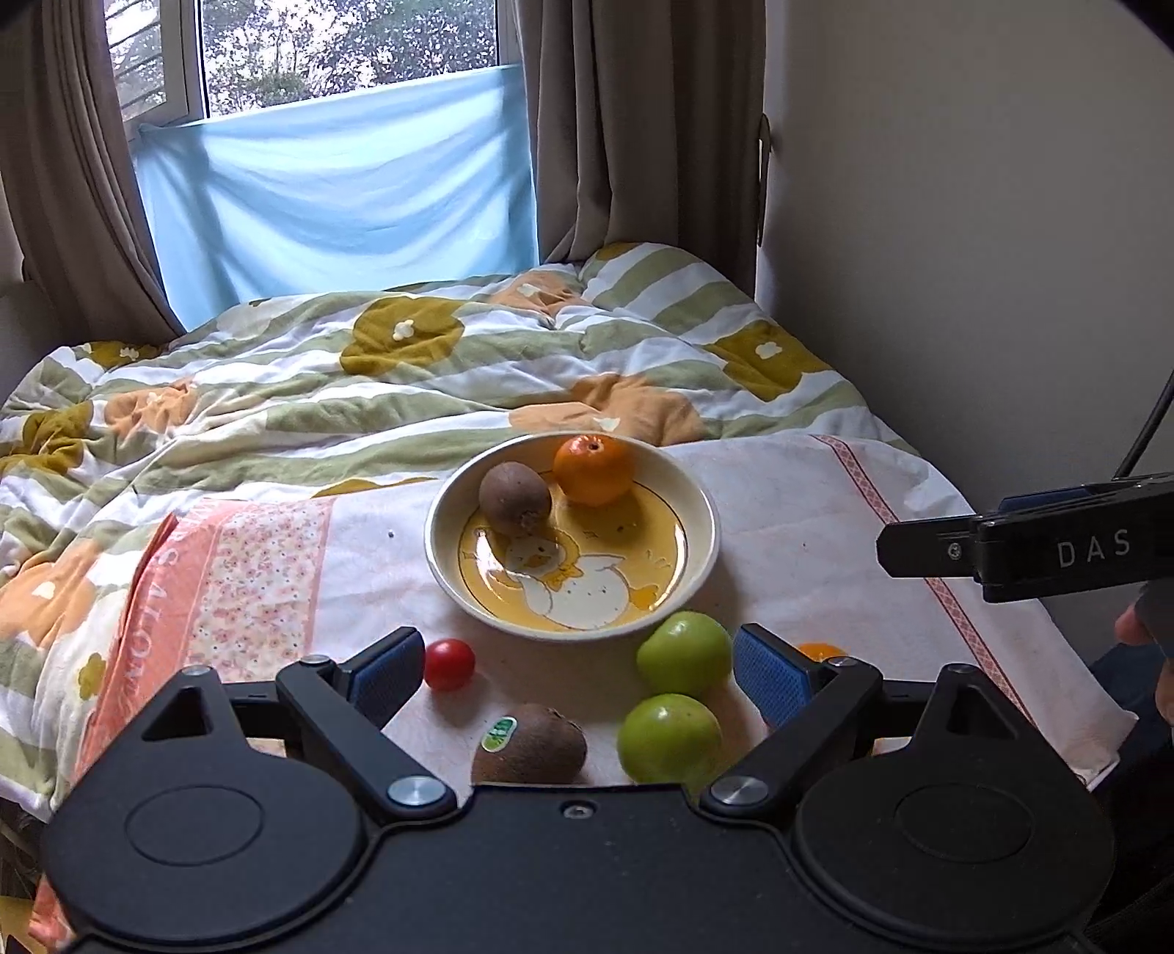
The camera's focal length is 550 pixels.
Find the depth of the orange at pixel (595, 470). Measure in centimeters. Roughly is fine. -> Depth: 40 centimeters.
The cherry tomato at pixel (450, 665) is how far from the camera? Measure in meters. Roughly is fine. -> About 0.30 meters.
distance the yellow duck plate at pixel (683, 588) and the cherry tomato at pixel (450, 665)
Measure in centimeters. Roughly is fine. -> About 15 centimeters.
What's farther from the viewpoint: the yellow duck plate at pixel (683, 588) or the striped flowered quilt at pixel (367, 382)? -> The striped flowered quilt lies farther out.
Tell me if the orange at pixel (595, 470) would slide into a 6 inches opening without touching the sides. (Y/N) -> Y.
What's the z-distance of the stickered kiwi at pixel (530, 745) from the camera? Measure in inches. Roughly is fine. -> Roughly 10 inches from the viewpoint.
